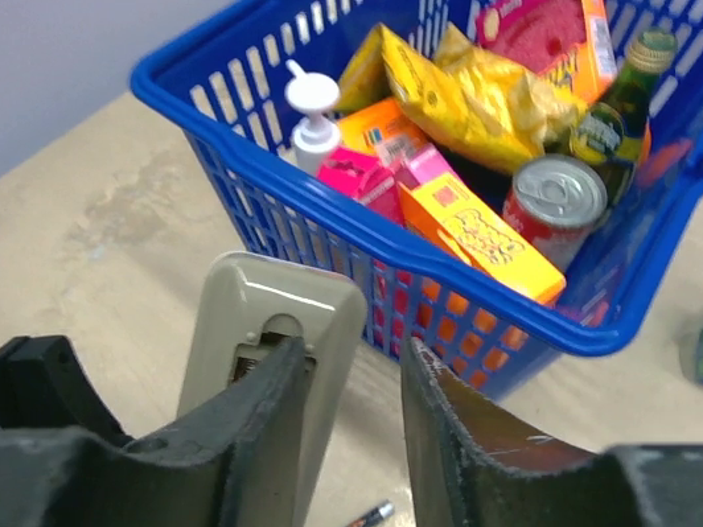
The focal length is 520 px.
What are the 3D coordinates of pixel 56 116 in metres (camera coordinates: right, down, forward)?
(-0.323, -0.161, 0.575)

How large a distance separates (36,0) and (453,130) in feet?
1.425

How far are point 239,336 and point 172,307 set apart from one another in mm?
309

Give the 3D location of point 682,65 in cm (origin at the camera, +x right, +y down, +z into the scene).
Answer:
(28.5, -17.1, 44.7)

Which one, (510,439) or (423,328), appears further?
(423,328)

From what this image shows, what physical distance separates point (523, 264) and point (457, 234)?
0.043m

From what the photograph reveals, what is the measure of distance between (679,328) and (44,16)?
663 millimetres

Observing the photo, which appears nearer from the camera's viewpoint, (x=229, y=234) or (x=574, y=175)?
(x=574, y=175)

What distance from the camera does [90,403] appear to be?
0.593 ft

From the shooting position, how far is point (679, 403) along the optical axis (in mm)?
390

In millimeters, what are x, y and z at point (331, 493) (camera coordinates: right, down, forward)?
(-14, 161, 357)

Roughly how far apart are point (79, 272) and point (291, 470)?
0.413 m

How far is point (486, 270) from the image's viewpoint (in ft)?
0.953

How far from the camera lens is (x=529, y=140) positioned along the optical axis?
433mm

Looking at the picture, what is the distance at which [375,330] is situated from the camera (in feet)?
1.232

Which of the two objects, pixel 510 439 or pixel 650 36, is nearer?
pixel 510 439

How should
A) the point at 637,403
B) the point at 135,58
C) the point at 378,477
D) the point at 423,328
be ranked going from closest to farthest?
the point at 423,328 < the point at 378,477 < the point at 637,403 < the point at 135,58

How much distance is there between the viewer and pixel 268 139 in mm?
397

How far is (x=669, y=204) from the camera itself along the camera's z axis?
0.240m

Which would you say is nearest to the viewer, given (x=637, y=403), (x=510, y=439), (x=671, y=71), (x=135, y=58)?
(x=510, y=439)

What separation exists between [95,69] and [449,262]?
0.543m

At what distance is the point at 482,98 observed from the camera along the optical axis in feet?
1.487

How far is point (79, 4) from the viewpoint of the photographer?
550mm
